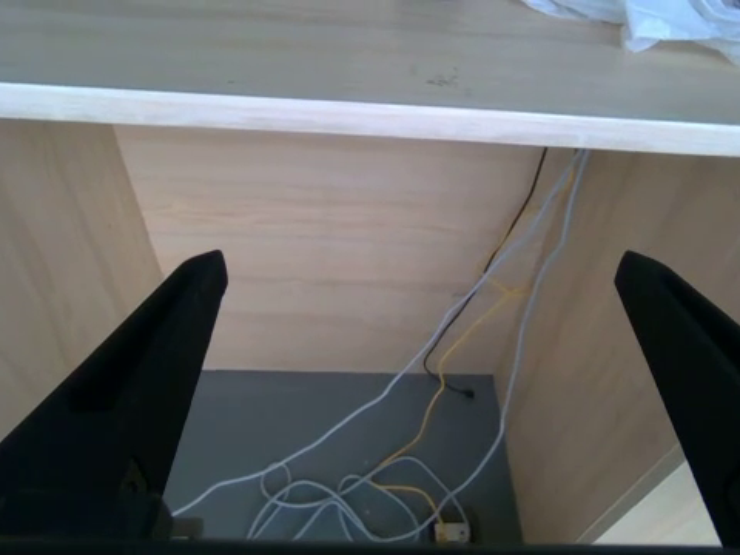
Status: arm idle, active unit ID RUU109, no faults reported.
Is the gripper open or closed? The gripper is open.
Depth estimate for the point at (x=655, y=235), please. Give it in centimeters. 63.5
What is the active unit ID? The active unit ID is RUU109.
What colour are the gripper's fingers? The gripper's fingers are black.
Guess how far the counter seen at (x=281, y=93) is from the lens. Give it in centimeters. 27.5
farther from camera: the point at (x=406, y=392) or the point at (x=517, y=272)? point at (x=406, y=392)
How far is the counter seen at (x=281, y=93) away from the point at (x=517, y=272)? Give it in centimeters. 82.3
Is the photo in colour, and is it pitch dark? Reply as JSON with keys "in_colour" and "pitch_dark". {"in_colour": true, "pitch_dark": false}
